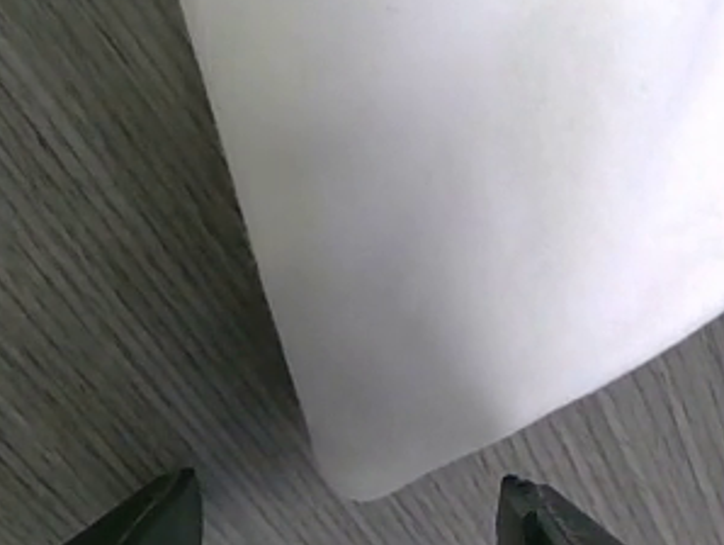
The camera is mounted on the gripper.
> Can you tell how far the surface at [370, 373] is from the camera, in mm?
142 mm.
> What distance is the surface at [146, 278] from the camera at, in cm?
13.8 cm.
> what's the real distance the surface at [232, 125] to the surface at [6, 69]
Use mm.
28 mm.
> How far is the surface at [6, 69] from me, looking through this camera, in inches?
4.8 in.
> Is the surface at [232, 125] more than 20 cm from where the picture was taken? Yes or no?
No.
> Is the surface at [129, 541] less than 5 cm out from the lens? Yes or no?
No.
